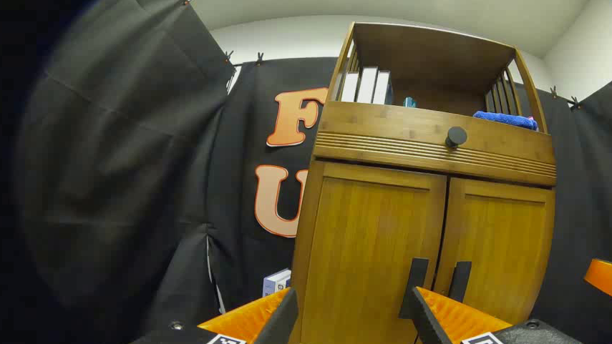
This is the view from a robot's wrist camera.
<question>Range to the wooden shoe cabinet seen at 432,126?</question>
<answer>16.2 inches</answer>
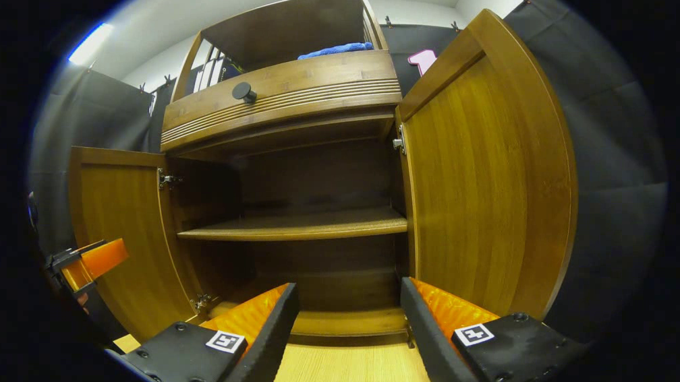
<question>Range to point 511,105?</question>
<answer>4.0 inches</answer>
